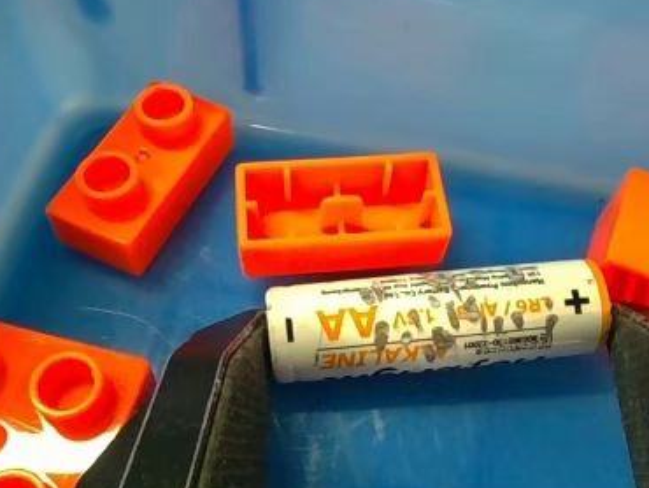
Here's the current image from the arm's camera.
The point at column 130, row 143 appears at a camera distance of 13 cm.
From the point at column 248, row 23 to the AA battery near column 432, row 329 it is 7 cm.
Along the camera's viewing axis, the AA battery near column 432, row 329 is 10 cm out.
In this image, the depth of the point at column 248, row 23 is roughly 13 cm.
